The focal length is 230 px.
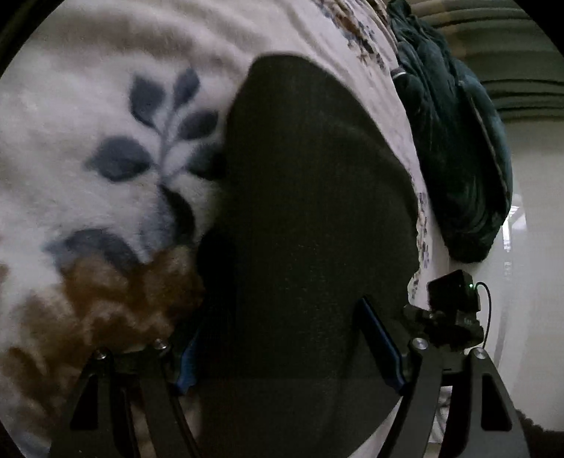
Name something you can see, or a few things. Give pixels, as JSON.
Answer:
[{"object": "fluffy white fleece blanket", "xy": [83, 141]}]

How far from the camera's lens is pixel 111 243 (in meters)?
0.067

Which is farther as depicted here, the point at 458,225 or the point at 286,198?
the point at 458,225

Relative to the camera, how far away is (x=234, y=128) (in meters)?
0.105

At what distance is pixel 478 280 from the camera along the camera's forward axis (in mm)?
797

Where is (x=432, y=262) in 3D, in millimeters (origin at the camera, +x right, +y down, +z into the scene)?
(369, 80, 466)

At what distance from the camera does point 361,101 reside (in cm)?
22.8

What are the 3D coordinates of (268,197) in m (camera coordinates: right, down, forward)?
(-0.006, -0.013, 0.095)

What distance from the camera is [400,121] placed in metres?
0.346

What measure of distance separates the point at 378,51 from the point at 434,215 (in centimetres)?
41.4

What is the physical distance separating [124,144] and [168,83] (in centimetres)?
3.5

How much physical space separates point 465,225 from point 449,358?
597 millimetres

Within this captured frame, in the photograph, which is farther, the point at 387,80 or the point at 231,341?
the point at 387,80

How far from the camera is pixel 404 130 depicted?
35.7 centimetres

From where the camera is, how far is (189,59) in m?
0.082

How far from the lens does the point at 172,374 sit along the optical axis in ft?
0.192

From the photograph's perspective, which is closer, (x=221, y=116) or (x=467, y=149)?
(x=221, y=116)

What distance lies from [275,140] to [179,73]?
2.31 inches
